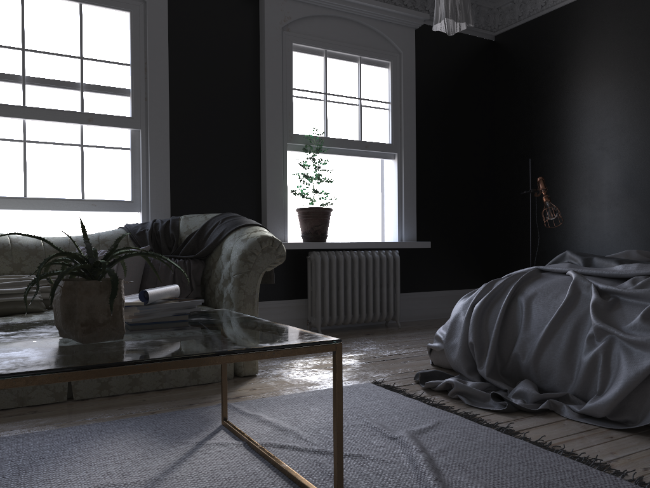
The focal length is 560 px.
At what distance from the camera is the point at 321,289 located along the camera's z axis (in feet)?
18.4

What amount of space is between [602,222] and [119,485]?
545cm

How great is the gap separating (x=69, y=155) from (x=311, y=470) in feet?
12.1

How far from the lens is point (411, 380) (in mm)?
3613

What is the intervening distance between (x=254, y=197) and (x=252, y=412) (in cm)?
301

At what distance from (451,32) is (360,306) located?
3529mm

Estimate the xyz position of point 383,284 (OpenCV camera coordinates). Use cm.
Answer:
(61, 30, 588)

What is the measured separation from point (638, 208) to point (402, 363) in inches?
125

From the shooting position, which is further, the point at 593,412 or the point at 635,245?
the point at 635,245

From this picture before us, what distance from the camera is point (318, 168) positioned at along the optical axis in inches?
216

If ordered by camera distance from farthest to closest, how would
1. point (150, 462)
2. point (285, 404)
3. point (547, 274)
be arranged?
1. point (547, 274)
2. point (285, 404)
3. point (150, 462)

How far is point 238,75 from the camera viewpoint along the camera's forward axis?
17.9 ft

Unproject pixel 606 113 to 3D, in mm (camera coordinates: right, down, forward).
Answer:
(2924, -1472, 5845)

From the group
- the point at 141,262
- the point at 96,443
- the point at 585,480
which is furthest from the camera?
the point at 141,262

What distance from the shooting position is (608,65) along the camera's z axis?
582cm

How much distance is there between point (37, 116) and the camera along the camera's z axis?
14.8 ft

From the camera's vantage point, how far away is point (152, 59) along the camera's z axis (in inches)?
194

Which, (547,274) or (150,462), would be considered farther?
(547,274)

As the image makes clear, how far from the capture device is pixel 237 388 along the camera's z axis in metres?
3.44

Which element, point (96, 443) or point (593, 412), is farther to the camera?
point (593, 412)

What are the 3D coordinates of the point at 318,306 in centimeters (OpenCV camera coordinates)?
(-6, 50, 548)

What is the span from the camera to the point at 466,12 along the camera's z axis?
2.53 meters

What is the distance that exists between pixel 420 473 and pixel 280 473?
52 centimetres
